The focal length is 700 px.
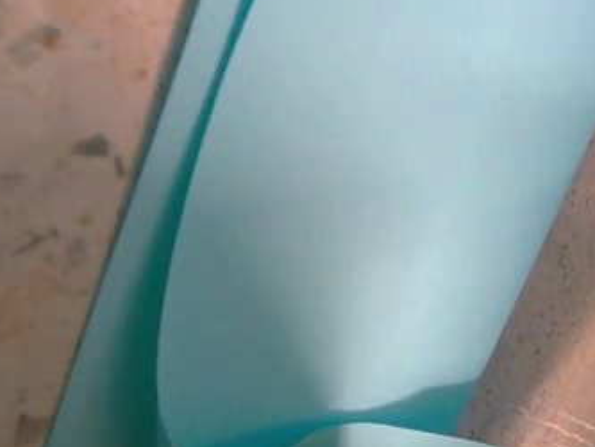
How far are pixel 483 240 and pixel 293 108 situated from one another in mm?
48

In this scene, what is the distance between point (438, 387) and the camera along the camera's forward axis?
10.8 centimetres

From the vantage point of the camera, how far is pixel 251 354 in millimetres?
70

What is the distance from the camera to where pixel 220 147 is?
5.8cm

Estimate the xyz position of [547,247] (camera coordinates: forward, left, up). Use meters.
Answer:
(0.163, -0.060, -0.006)

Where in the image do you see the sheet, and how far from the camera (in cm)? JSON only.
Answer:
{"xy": [379, 151], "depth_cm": 7.3}

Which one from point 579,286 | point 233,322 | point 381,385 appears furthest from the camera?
point 579,286

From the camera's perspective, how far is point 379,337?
8.8 centimetres

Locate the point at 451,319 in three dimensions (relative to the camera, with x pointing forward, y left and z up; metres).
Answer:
(0.102, -0.023, -0.014)

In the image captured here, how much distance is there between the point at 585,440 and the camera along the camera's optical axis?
0.372 metres

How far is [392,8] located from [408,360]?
5.0 centimetres

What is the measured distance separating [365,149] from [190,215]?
0.022 metres

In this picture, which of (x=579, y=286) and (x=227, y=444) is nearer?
(x=227, y=444)

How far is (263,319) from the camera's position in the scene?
2.73 inches

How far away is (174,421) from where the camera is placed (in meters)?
0.065

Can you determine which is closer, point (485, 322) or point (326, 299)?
point (326, 299)

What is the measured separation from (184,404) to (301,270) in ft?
0.057

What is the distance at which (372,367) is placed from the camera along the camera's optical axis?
0.090 metres
